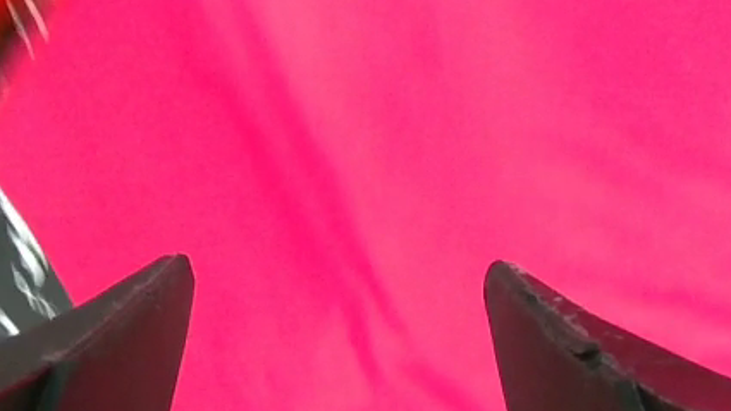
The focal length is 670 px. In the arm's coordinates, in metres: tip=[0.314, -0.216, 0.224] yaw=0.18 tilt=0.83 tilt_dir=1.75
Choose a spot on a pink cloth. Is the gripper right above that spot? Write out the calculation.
Pink cloth: pixel (552, 19)
Spot straight below the gripper: (341, 207)
Error right in the image ~ 0.115 m
Error up in the image ~ 0.105 m
Image right, in the arm's axes = (cos(yaw), sin(yaw)) = (cos(0.18), sin(0.18)) = (0.984, 0.179)
Image up, in the arm's axes = (-sin(yaw), cos(yaw)) = (-0.179, 0.984)
Move = error right * image right + error up * image up = 0.115 * (0.984, 0.179) + 0.105 * (-0.179, 0.984) = (0.094, 0.124) m
New position = tip + move = (0.314, -0.216) + (0.094, 0.124) = (0.408, -0.092) m
Length of the move = sqrt(0.094**2 + 0.124**2) = 0.156 m
Lined up (within 0.02 m)? 0.156 >= 0.02, so no
